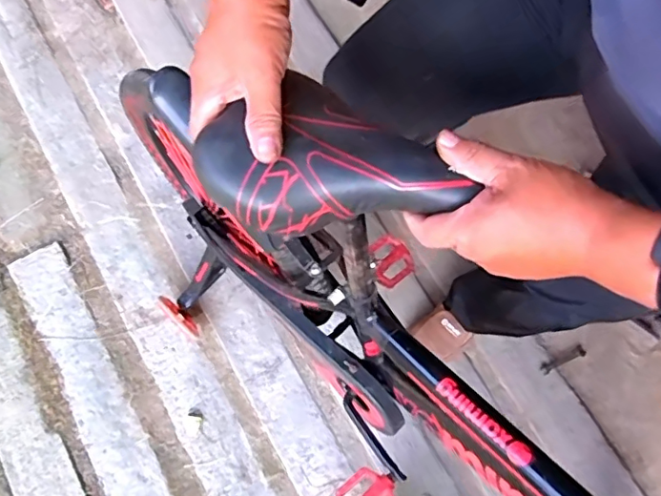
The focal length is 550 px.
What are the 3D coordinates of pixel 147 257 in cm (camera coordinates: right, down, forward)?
(-37.9, 1.9, 113.1)

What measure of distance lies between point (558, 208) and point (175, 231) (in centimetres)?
91.2

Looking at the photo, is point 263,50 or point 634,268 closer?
point 634,268

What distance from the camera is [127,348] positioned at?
3.480ft

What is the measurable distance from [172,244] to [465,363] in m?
0.651

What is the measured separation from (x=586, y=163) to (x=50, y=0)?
1346 millimetres

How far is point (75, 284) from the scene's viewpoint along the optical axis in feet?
3.578

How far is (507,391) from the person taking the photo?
1107mm

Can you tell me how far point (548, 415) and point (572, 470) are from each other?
108 mm

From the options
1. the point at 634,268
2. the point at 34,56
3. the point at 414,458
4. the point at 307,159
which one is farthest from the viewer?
the point at 34,56

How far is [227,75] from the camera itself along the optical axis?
372 millimetres

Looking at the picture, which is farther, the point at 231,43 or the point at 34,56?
the point at 34,56

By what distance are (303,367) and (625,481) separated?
0.666 meters

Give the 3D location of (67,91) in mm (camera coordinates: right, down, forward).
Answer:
(-591, -352, 1227)

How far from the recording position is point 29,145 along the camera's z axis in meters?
1.198

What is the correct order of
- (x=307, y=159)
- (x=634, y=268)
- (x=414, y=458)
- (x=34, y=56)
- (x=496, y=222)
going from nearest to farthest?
(x=634, y=268) < (x=496, y=222) < (x=307, y=159) < (x=414, y=458) < (x=34, y=56)

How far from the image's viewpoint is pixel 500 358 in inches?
44.46

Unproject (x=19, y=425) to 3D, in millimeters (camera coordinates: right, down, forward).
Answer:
(-567, 324, 997)

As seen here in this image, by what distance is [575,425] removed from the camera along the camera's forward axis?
1.102 meters

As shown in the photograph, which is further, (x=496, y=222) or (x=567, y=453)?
(x=567, y=453)

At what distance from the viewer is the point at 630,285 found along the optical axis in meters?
0.329

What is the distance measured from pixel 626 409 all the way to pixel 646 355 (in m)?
0.119

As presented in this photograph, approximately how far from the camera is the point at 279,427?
103.6cm
